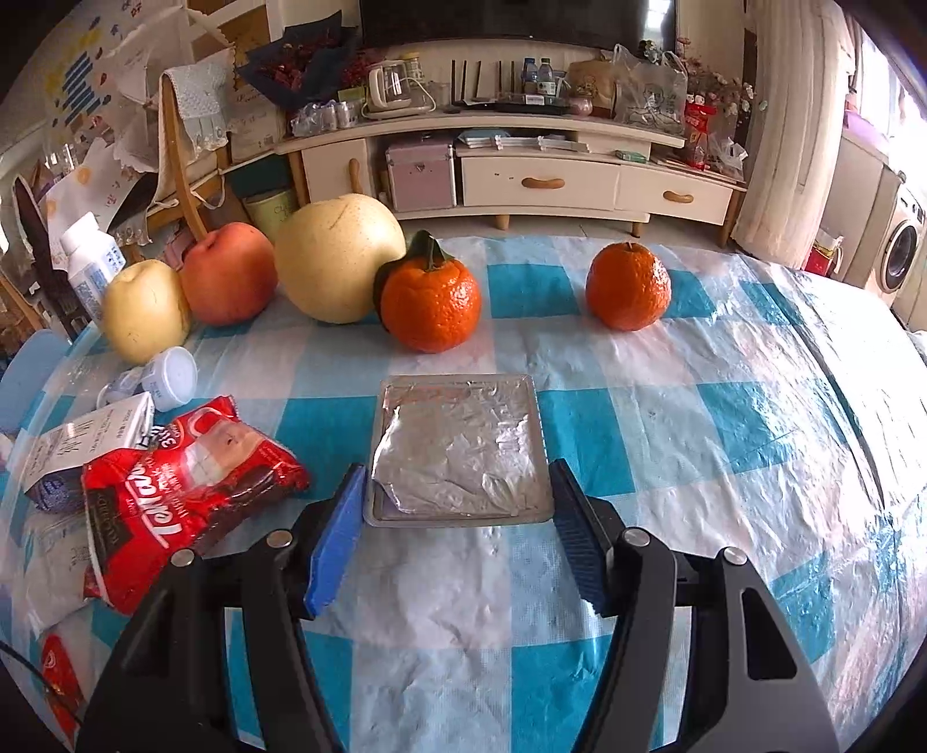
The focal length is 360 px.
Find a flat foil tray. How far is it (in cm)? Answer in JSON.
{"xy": [458, 446], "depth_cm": 12.1}
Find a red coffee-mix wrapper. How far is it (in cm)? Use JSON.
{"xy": [186, 481], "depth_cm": 11.3}
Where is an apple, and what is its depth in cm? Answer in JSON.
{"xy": [229, 271], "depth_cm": 19.1}
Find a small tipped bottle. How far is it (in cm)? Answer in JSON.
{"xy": [168, 376], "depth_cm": 15.6}
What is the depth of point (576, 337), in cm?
19.2
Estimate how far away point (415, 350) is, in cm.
19.2
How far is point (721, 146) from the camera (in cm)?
84.0
